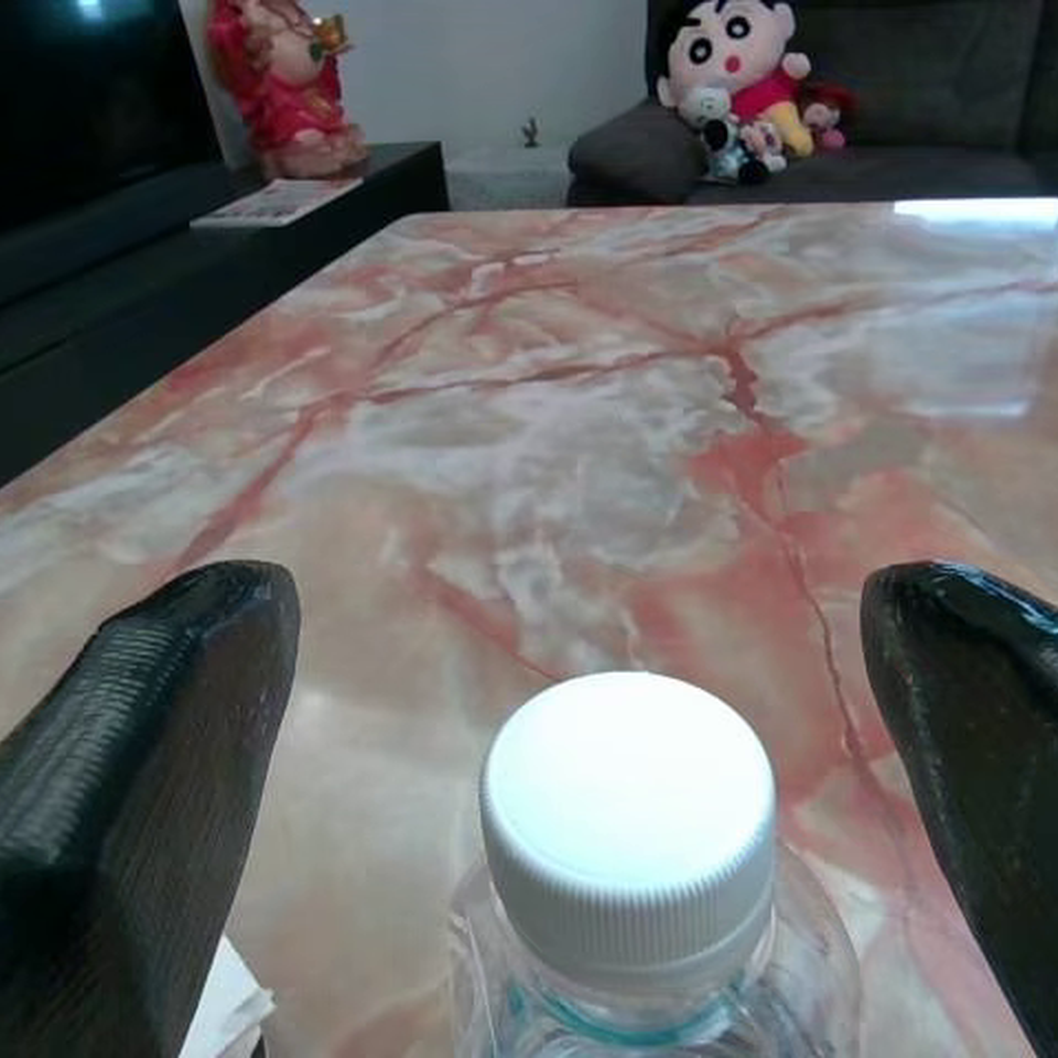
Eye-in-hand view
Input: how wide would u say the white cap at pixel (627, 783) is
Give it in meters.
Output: Probably around 0.027 meters.
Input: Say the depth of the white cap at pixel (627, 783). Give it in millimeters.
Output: Somewhere near 87 millimeters.
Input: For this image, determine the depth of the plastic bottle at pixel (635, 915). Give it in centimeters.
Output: 7.8 centimeters or so.
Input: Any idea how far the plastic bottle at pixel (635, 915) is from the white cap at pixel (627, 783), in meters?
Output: My estimate is 0.013 meters.
